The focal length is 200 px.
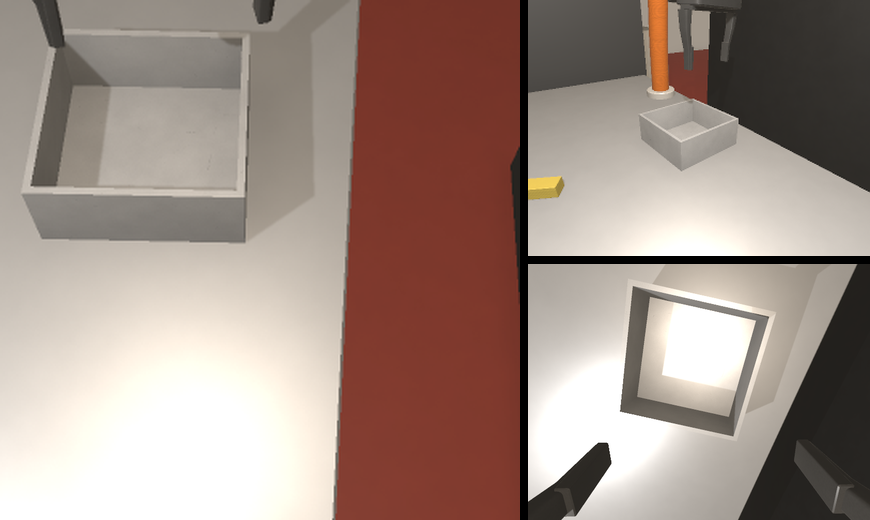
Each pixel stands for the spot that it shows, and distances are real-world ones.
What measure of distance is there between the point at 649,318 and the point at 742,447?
0.228 meters

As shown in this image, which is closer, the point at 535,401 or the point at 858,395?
the point at 535,401

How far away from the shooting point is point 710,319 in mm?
248

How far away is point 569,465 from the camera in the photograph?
32.7cm

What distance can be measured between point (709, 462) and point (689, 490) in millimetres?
65

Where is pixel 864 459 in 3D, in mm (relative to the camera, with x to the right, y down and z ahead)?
(448, 183, 529)

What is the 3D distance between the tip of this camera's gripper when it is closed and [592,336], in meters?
0.237

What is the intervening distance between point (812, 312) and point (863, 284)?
747 millimetres

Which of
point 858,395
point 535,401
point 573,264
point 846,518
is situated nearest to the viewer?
point 573,264

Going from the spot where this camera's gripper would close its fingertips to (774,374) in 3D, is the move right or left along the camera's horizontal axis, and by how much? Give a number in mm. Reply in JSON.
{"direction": "right", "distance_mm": 102}

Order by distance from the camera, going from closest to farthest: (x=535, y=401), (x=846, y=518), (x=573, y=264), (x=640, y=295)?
(x=640, y=295) → (x=573, y=264) → (x=535, y=401) → (x=846, y=518)

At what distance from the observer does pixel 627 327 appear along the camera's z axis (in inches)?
7.92

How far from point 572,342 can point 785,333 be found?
0.286 meters

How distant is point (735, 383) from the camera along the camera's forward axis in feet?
0.887

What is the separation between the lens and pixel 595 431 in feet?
1.006

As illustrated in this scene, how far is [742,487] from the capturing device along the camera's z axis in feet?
1.057

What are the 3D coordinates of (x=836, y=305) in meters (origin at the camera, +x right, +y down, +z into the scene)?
(0.169, -0.106, 0.239)

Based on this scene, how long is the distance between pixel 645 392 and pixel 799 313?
9.00 inches

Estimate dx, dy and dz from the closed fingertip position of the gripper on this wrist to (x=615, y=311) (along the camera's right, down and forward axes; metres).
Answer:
(-0.111, -0.141, 0.139)

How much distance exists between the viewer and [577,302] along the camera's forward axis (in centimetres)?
25.4

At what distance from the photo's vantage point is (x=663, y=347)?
0.261m

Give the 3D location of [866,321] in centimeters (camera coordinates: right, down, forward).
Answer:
(56.9, -23.8, 66.1)

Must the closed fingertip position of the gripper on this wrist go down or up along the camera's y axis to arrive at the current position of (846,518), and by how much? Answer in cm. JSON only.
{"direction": "down", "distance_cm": 30.9}

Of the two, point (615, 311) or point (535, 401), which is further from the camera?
point (535, 401)

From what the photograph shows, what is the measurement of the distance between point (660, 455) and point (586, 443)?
0.121 meters

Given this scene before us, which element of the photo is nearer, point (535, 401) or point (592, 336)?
point (592, 336)

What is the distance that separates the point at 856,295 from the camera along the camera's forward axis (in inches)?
29.61
